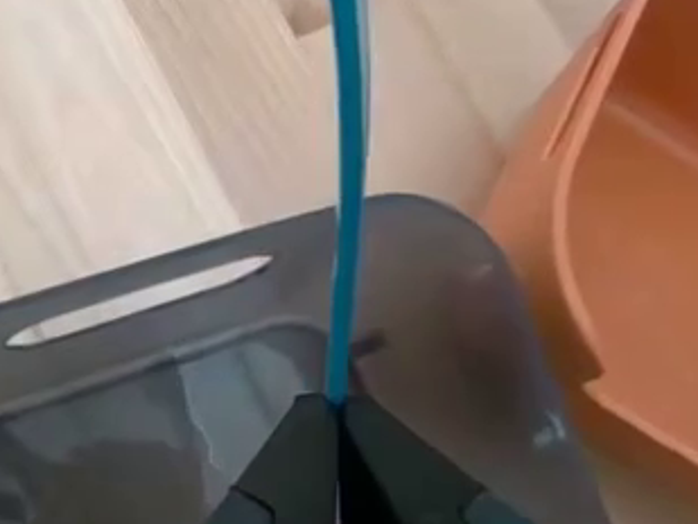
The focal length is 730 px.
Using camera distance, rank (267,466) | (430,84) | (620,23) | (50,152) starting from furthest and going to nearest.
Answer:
(430,84)
(50,152)
(620,23)
(267,466)

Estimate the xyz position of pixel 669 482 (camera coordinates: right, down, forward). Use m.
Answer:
(0.095, 0.066, 0.228)

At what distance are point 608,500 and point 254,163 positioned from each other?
6.15 inches

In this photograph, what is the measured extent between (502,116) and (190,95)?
0.351 feet

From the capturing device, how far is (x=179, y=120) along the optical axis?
0.23m

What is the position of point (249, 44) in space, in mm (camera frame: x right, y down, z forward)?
(-33, -71, 244)

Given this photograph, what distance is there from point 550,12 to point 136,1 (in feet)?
0.48

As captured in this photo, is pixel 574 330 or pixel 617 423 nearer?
pixel 574 330

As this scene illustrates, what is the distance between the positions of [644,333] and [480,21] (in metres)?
0.12

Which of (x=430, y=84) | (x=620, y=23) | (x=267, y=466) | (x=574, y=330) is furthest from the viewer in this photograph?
(x=430, y=84)

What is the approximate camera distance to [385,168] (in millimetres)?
246

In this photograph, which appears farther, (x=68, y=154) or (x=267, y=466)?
(x=68, y=154)

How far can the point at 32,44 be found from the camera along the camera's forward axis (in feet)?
0.73

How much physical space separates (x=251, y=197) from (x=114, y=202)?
4.2 centimetres

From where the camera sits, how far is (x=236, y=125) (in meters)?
0.23

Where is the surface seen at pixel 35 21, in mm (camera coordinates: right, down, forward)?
(-98, -75, 225)

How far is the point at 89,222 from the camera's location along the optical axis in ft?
0.70

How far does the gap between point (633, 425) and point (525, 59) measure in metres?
0.14

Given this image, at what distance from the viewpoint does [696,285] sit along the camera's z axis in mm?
268

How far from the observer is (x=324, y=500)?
0.234ft

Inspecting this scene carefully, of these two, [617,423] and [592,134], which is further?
[592,134]

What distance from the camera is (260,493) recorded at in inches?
2.81

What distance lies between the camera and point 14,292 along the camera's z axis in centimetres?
20.3
